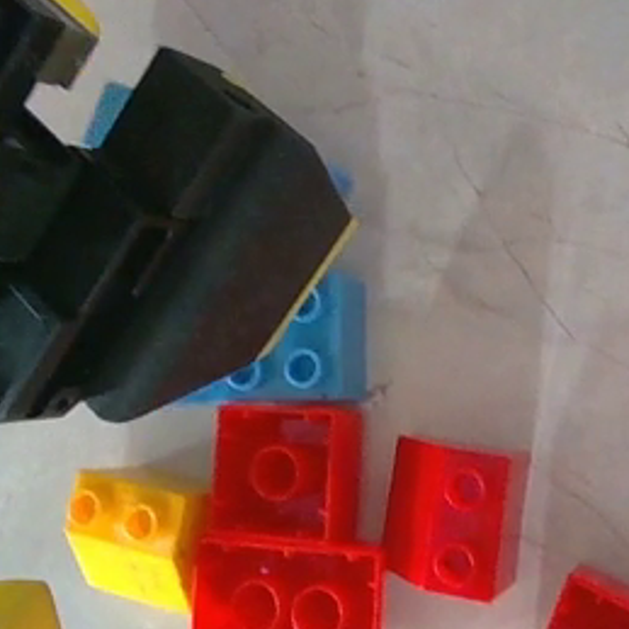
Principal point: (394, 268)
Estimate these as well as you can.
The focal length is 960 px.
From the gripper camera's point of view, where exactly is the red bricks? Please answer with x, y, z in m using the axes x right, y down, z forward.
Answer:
-0.027, 0.063, 0.230
